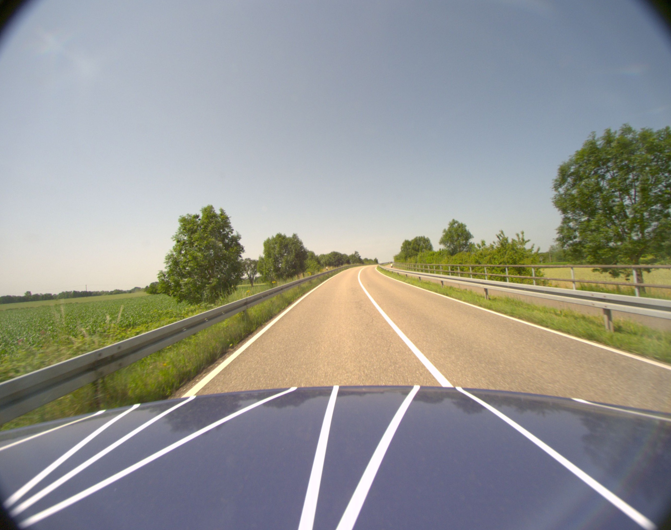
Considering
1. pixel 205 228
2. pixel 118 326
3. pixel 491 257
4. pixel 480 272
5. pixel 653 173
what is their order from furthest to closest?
pixel 118 326 > pixel 480 272 > pixel 491 257 > pixel 205 228 > pixel 653 173

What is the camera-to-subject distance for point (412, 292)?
11.9 m

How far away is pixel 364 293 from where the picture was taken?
12.0 metres

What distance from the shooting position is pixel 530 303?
340 inches

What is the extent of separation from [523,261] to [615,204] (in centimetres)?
635

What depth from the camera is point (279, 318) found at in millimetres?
7650

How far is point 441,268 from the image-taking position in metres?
23.5

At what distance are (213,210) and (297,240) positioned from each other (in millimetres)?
15255

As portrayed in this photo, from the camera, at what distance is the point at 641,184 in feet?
25.5

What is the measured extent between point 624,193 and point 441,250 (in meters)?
20.3

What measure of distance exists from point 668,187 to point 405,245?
1741 inches

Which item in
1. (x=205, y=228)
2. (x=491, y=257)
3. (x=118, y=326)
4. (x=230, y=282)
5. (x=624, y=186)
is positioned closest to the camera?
(x=624, y=186)

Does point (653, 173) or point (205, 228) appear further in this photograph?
point (205, 228)

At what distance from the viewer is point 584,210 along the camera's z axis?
32.2 ft

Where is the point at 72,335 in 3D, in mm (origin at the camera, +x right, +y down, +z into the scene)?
(-18389, 4914, 16729)

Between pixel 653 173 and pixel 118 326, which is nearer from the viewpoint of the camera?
pixel 653 173

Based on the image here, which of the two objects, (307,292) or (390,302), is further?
(307,292)

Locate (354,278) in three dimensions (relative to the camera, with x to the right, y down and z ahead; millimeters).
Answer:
(1890, 1339, 23621)

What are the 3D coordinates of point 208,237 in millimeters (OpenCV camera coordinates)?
(-6572, -1404, 12385)

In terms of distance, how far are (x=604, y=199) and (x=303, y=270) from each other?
24.2 meters

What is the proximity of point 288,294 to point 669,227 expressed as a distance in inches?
589

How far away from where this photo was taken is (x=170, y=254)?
40.9ft

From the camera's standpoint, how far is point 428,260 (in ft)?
96.3
